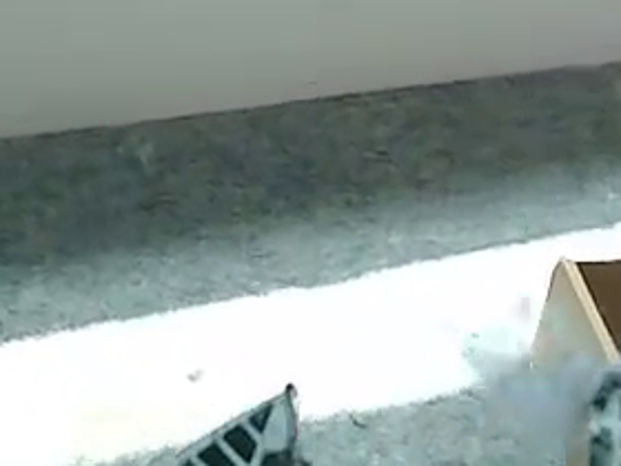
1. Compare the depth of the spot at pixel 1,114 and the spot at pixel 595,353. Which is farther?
spot at pixel 1,114
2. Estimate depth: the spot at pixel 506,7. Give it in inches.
21.2
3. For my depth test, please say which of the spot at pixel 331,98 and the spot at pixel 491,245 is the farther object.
spot at pixel 331,98
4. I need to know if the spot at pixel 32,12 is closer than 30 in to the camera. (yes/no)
Yes
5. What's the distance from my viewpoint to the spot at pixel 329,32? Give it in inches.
20.1
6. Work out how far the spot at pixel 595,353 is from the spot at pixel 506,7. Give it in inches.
10.5
